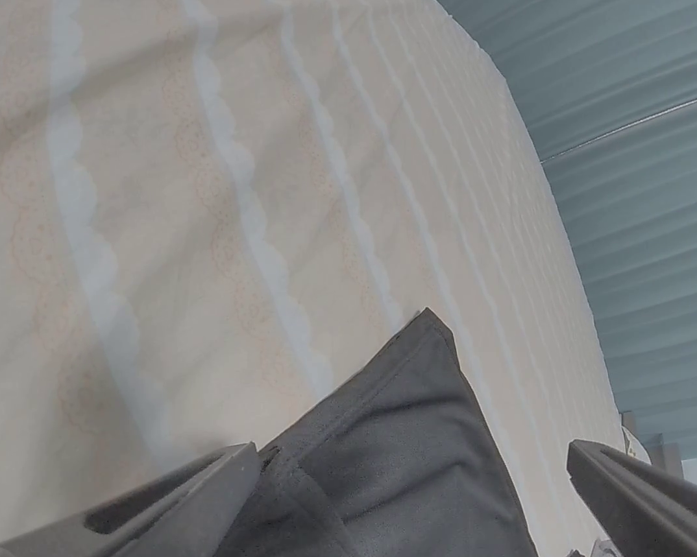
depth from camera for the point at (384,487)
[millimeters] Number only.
167
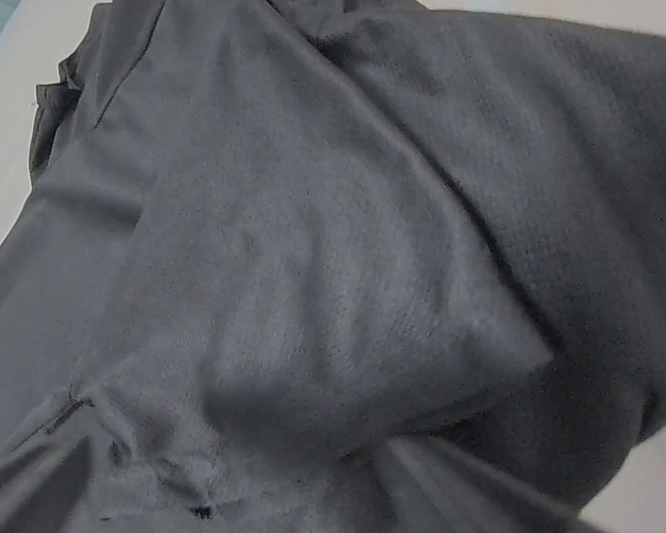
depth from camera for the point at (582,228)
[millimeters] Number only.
88
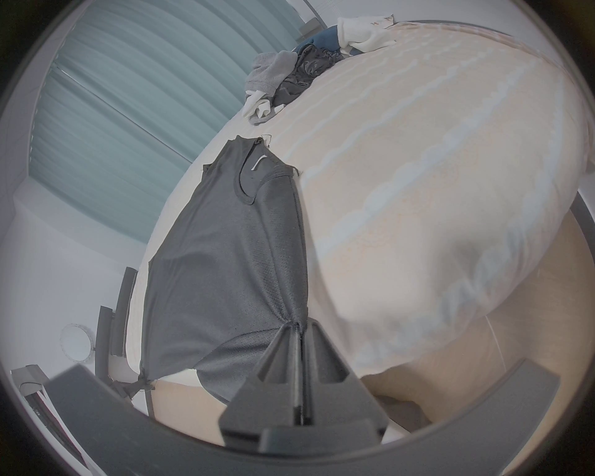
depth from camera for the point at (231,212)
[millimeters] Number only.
219
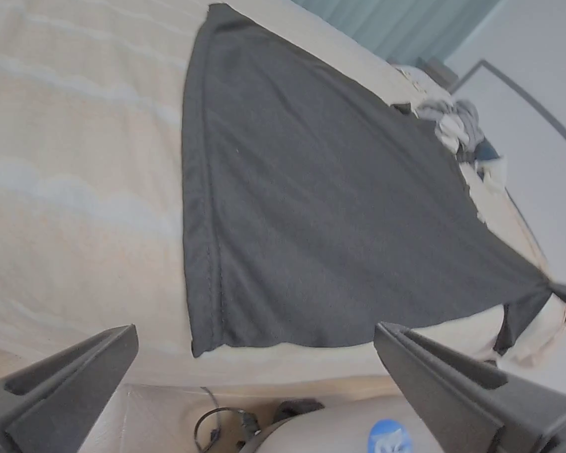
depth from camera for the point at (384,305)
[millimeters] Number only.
175
